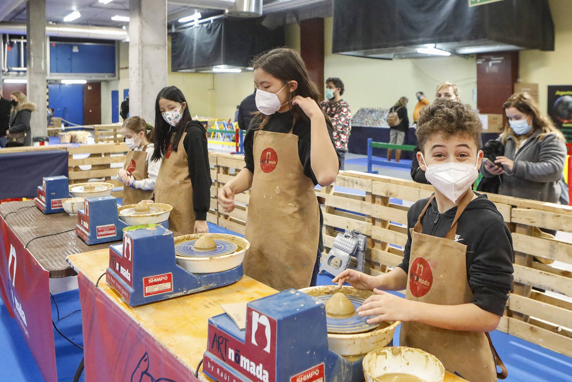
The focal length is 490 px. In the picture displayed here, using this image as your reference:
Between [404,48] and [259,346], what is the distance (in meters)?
9.80

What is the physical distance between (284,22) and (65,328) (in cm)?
1469

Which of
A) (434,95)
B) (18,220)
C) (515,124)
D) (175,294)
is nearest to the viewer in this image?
(175,294)

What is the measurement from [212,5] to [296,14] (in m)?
6.04

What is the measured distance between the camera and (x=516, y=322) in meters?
3.44

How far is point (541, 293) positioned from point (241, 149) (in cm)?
1168

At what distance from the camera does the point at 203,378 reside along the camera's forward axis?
1216 millimetres

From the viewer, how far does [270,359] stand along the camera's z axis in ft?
3.36

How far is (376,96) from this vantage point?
46.4 ft

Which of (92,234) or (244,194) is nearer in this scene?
(92,234)

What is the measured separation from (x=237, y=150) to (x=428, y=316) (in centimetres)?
1116

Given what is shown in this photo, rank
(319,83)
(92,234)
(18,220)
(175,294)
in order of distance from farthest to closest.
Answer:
(319,83) → (18,220) → (92,234) → (175,294)

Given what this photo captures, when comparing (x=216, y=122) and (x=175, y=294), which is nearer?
(x=175, y=294)

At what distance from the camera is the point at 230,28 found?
15.4m

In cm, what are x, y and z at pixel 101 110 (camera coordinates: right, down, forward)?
(-952, -413, 2502)

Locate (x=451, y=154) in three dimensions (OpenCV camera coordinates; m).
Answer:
(0.48, -0.11, 1.41)

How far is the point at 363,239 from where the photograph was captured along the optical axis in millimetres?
4297

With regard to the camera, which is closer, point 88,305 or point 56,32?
point 88,305

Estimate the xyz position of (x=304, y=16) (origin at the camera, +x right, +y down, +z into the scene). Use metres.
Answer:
(0.61, -5.64, 15.73)

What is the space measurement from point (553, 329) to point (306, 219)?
2.25 meters

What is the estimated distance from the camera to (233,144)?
42.7 ft

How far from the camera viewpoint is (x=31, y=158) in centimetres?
508

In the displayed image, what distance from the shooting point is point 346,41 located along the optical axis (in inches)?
408
